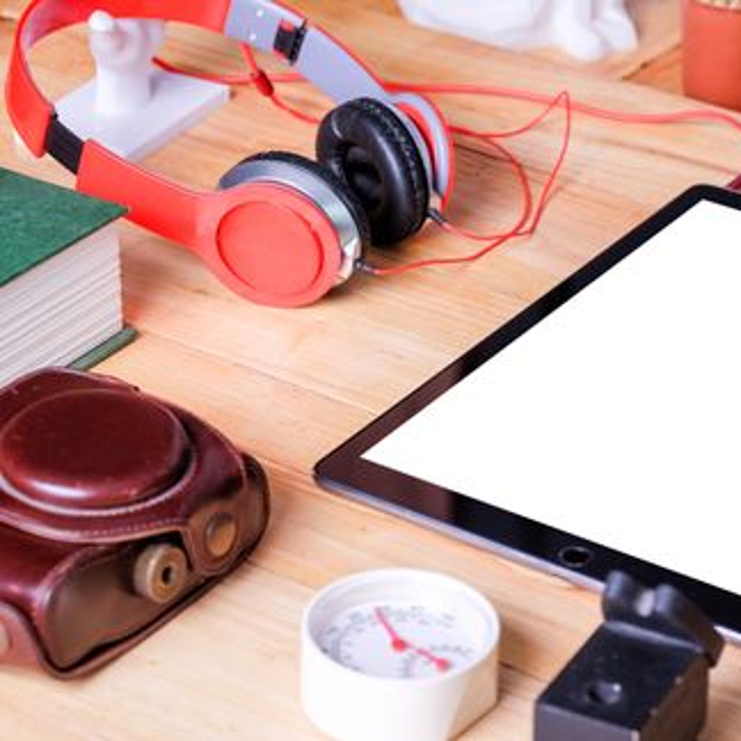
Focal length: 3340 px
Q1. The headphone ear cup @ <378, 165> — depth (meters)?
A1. about 1.584 meters

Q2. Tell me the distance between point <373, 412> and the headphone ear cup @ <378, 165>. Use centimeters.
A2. about 14.8 centimeters

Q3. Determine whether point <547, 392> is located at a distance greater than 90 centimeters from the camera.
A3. yes

